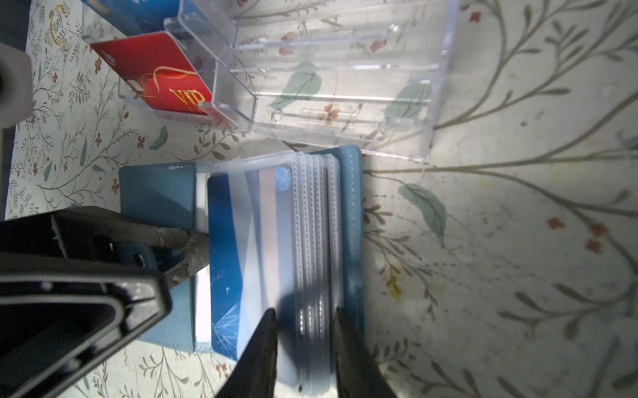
Pick the farther one: the spot at <377, 221> or the spot at <130, 139>.

Between the spot at <130, 139> and the spot at <377, 221>, the one that lies farther from the camera is the spot at <130, 139>.

Identify the one closer to the camera: the spot at <63, 80> or the spot at <405, 190>.

In the depth comparison of the spot at <63, 80> and the spot at <405, 190>, the closer one is the spot at <405, 190>.

If I'm looking through this camera, how far away is the spot at <431, 164>?

The estimated depth of the spot at <431, 164> from the camera is 9.4cm.

i need the depth for the spot at <181, 112>

Looking through the camera, the spot at <181, 112> is about 15.1cm away.

What's the range from the camera to the spot at <116, 195>?

The distance between the lens and the spot at <116, 195> is 21.3cm.

Tell me the distance between the spot at <181, 112> and the spot at <431, 164>.

The estimated distance from the spot at <431, 164> to the spot at <181, 112> is 15.3cm.

How far do you reckon the spot at <63, 80> is from the spot at <116, 195>?

distance from the spot at <63, 80> to the spot at <116, 195> is roughly 20.9cm

